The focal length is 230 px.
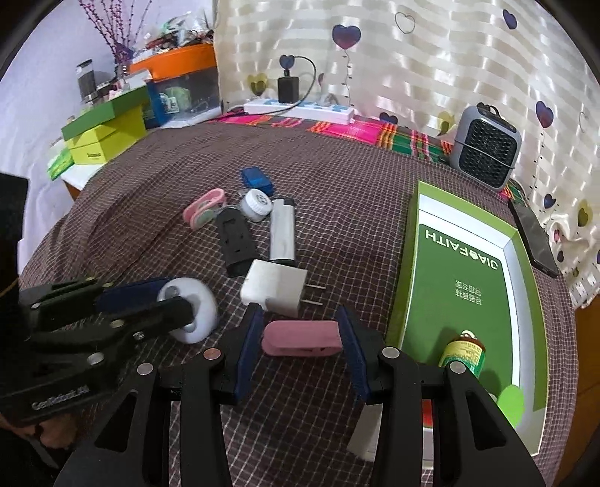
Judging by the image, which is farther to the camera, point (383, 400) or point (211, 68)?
point (211, 68)

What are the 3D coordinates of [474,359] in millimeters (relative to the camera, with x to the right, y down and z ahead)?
(107, 65, 97)

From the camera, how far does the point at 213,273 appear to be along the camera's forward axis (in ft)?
0.586

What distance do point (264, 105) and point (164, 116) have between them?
30.8cm

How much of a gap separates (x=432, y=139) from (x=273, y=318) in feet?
1.695

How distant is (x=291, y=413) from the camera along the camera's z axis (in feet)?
0.366

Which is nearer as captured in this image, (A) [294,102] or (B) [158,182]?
(B) [158,182]

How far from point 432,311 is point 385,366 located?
0.360 ft

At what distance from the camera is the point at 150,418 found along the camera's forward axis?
0.043 m

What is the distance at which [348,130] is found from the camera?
1.295 ft

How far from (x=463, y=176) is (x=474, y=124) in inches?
3.67

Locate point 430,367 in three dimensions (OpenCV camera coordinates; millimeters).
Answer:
(48, 43, 67)

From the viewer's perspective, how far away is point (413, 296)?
6.30 inches

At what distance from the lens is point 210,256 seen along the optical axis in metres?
0.189

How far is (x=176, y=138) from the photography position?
1.251ft

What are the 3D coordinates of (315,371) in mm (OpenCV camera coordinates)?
(11, 75, 130)

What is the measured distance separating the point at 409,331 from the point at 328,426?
8.4cm

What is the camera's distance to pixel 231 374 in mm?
70

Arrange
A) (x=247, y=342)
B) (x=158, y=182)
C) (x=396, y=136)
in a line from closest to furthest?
(x=247, y=342) < (x=158, y=182) < (x=396, y=136)

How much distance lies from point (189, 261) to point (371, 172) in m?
0.244

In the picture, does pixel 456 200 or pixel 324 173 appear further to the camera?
pixel 324 173

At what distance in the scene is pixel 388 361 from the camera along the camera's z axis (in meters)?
0.070

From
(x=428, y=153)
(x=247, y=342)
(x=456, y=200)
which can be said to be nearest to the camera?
(x=247, y=342)
